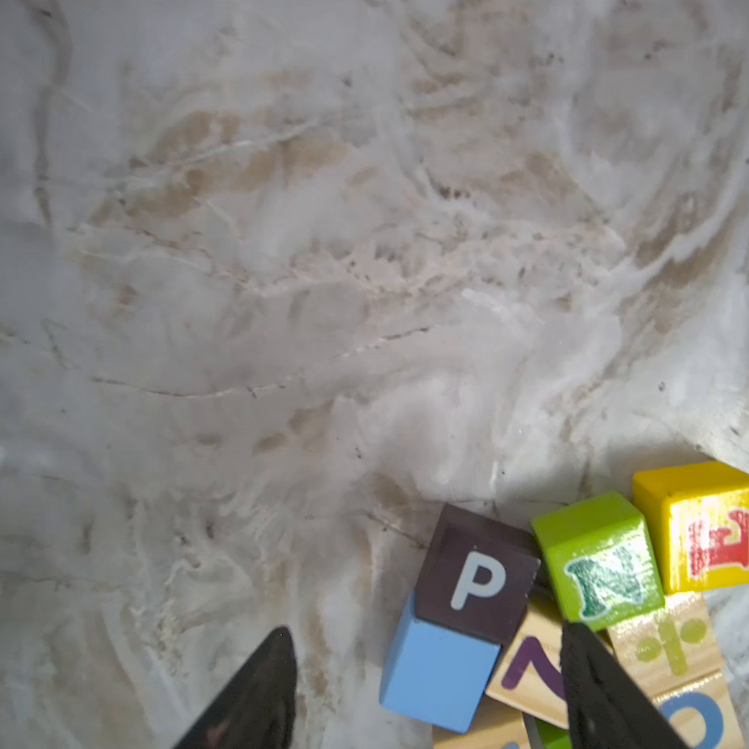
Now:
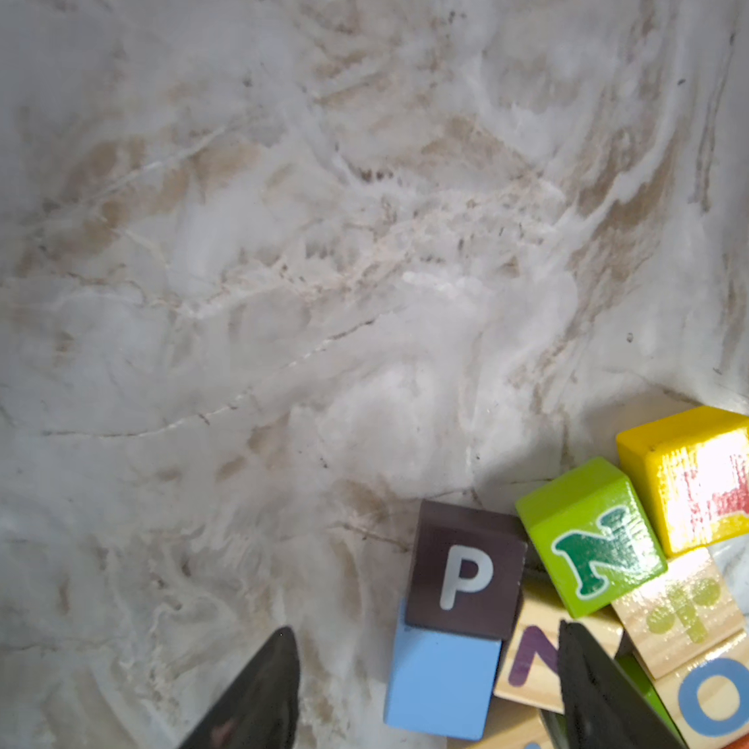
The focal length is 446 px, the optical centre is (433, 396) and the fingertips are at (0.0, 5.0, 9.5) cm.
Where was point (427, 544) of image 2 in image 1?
[448, 545]
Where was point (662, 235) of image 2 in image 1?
[708, 298]
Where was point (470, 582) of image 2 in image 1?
[482, 587]
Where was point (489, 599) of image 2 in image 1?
[497, 605]
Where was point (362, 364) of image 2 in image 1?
[411, 367]
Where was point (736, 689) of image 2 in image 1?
[704, 721]
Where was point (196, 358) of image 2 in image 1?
[254, 333]
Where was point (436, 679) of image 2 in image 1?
[434, 670]
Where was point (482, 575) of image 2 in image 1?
[495, 583]
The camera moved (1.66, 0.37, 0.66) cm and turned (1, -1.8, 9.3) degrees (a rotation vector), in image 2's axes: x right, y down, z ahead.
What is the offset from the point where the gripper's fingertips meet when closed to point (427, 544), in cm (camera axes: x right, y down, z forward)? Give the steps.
Match in image 1: (448, 545)
Lens distortion: small
With the camera's turn undone = (448, 545) rotated by (-1, 1.8, -9.3) degrees = (487, 548)
Parallax in x = 487 - 427 = 60 px
Pixels from centre = 487 - 433 = 54 px
Depth = (focal length * move right - pixels from centre * move ahead) / parallax = (446 * 1.66 - 54 * 0.66) / 60 = (740.36 - 35.64) / 60 = 704.72 / 60 = 11.7 cm
Right of the camera ≈ -0.1 cm
Down from the camera ≈ 3.6 cm
From the fingertips = (right, down, depth) - fingertips = (-0.1, 3.6, 11.7) - (0.0, 5.0, 9.5) = (-0.1, -1.4, 2.2) cm
Would closing now pinch that exact spot? no
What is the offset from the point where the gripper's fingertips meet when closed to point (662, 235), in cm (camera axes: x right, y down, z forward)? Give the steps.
Match in image 1: (708, 298)
Lens distortion: small
With the camera's turn undone = (708, 298) rotated by (-1, 1.8, -9.3) degrees = (707, 259)
Parallax in x = 707 - 662 = 45 px
Pixels from centre = 707 - 433 = 274 px
Depth = (focal length * move right - pixels from centre * move ahead) / parallax = (446 * 1.66 - 274 * 0.66) / 45 = (740.36 - 180.84) / 45 = 559.52 / 45 = 12.4 cm
Right of the camera ≈ 6.4 cm
Down from the camera ≈ -4.2 cm
From the fingertips = (right, down, depth) - fingertips = (6.4, -4.2, 12.4) - (0.0, 5.0, 9.5) = (6.4, -9.2, 2.9) cm
Would closing now pinch that exact spot? no
